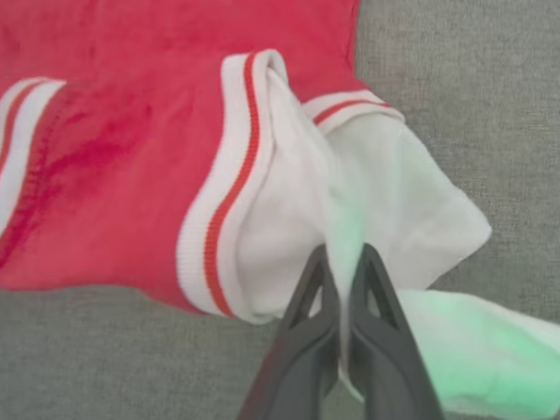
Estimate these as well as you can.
Q: Which of the surface at (179, 411) and the garment seen at (19, 6) is the camera farther from?
A: Probably the garment seen at (19, 6).
Q: Which of the surface at (536, 261) and the surface at (85, 311) is the camera farther from?
A: Probably the surface at (85, 311).
Q: Which of the surface at (546, 123) and the surface at (111, 35) is the camera farther from?
A: Probably the surface at (111, 35).
Q: Which of the surface at (553, 103) and the surface at (48, 36) is the camera farther from?
A: Probably the surface at (48, 36).
Q: What distance is there between the garment seen at (19, 6) and the surface at (85, 311)?
A: I get 13.9 cm.
Q: If you stretched a string from the surface at (48, 36) straight to the surface at (111, 35), how long would it be?
A: That's roughly 3.1 cm.
Q: What's the spatial distance between the surface at (179, 411) and the surface at (553, 103)?
A: Roughly 18.5 cm in a straight line.
